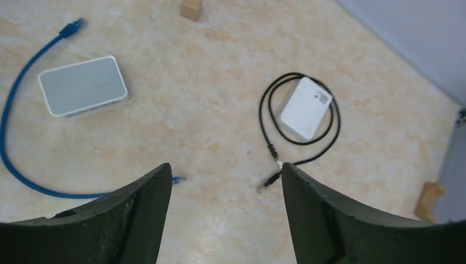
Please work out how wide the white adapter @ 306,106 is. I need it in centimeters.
Around 7.1 centimeters
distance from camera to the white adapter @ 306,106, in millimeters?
Around 425 millimeters
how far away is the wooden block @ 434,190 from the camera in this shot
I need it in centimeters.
Around 47.2 centimeters
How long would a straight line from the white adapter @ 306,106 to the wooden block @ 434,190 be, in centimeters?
Around 32.1 centimeters
